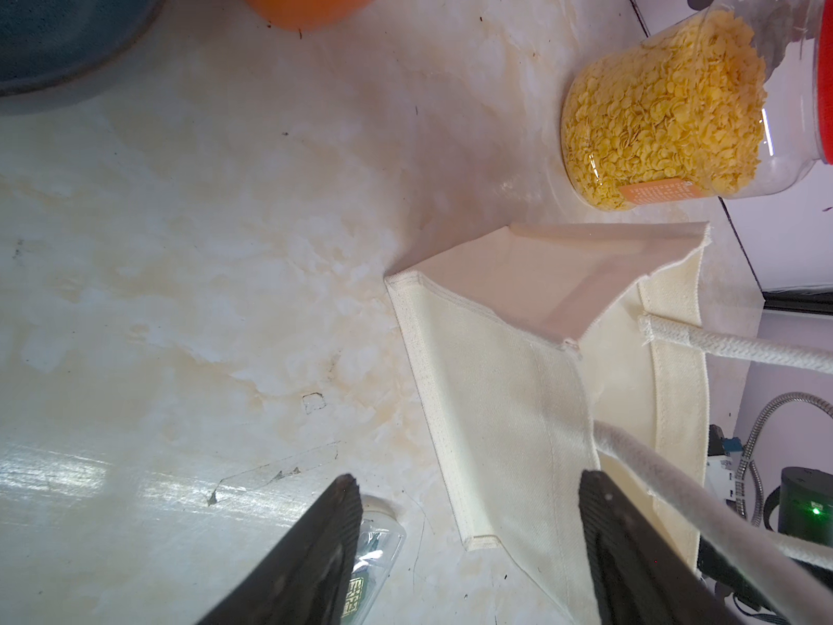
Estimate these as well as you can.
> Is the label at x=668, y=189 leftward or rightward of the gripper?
right
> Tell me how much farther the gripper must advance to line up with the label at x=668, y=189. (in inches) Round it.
9
